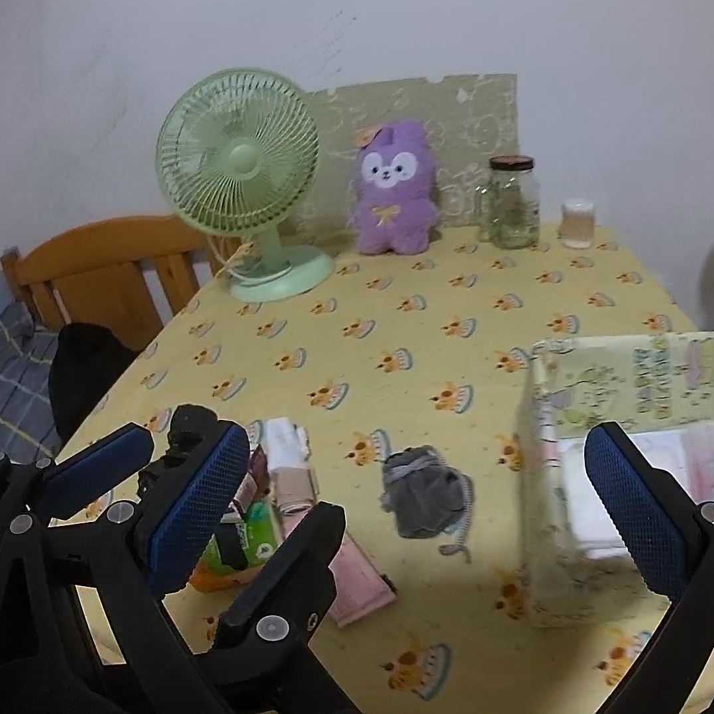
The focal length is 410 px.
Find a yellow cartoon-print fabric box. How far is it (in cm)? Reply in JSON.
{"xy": [642, 383], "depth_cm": 25.1}
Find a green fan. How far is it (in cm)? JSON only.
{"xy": [237, 144], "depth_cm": 42.3}
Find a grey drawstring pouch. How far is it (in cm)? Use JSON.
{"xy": [428, 494], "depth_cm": 23.9}
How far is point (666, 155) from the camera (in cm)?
64.7
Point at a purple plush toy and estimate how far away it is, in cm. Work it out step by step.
Location: (395, 212)
Endpoints: (355, 186), (431, 188)
Size in pixels = √((431 − 355)² + (188 − 186)²) = 76 px
Physical size ≈ 12.5 cm
Distance from the camera = focal length × physical size / size in pixels = 410 × 12.5 / 76 = 67.4 cm
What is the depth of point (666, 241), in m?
0.733
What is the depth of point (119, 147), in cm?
68.3
